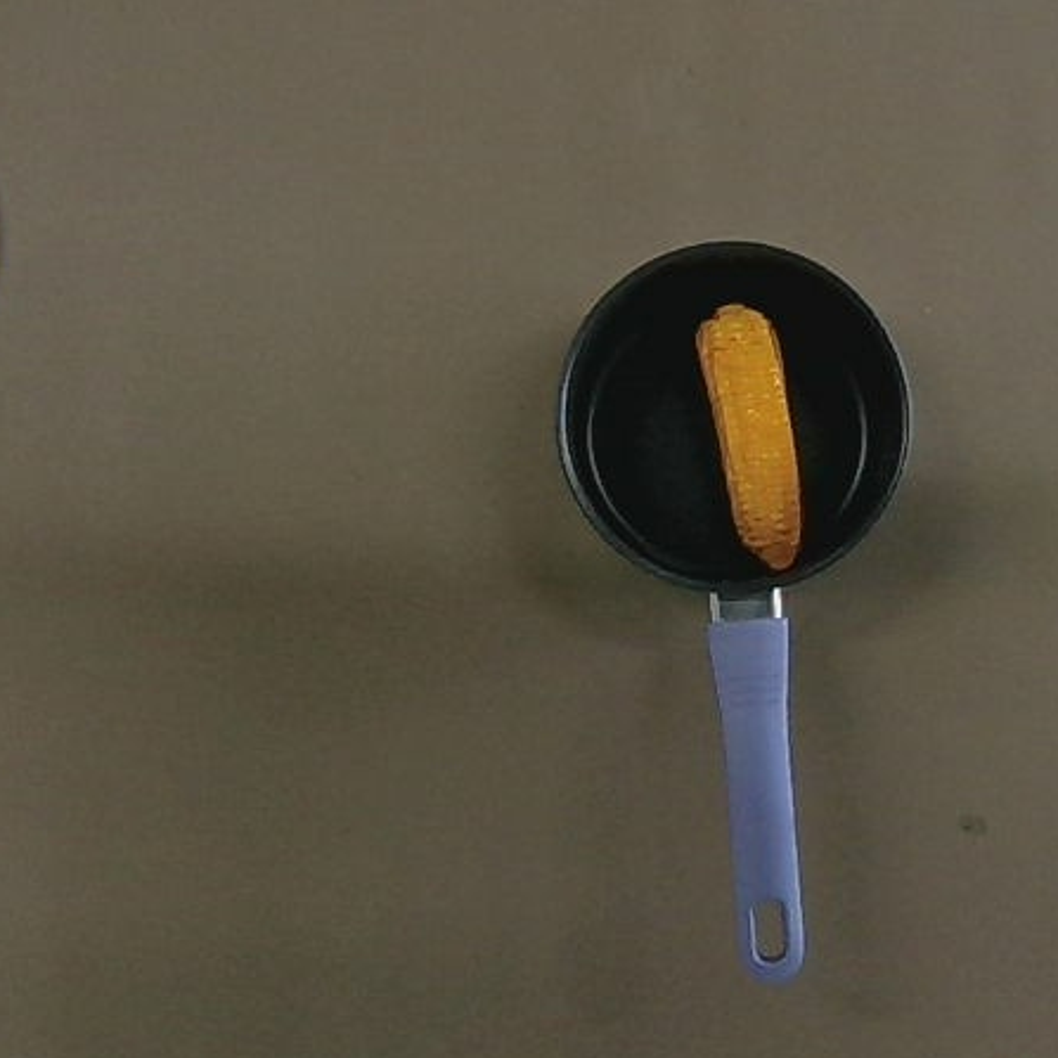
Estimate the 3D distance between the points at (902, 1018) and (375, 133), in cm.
54.8
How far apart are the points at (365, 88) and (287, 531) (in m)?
0.25
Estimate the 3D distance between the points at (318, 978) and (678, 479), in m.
0.32
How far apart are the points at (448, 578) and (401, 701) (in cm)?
6.9
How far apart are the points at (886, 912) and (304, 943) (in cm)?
30.2
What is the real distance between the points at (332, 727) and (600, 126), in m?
0.35
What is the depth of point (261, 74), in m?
0.90
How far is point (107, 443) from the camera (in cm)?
87.6
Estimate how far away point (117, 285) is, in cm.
88.6
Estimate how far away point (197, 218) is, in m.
0.89
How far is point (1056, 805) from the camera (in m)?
0.85
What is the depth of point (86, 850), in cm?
84.4
